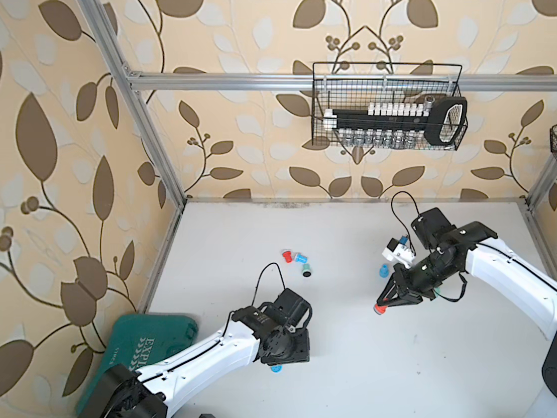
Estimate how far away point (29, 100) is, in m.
0.663
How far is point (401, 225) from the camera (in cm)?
81.7
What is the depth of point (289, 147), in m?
1.102
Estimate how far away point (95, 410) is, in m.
0.436
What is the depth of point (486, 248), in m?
0.588
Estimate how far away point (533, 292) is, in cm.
51.7
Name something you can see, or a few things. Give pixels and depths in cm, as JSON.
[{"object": "socket rail tool black", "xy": [443, 119], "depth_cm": 84.5}]
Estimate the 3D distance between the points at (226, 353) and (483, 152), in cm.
94.4
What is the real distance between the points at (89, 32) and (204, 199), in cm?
54.8
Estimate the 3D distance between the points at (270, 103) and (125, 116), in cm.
38.1
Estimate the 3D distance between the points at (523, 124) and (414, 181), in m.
0.347
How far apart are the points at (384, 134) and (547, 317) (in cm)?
54.6
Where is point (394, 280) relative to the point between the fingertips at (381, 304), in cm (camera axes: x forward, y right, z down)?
-3.4, 2.2, -5.5
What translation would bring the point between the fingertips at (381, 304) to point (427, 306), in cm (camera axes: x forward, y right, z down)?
-2.9, 9.2, -0.1
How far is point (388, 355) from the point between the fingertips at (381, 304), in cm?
18.7
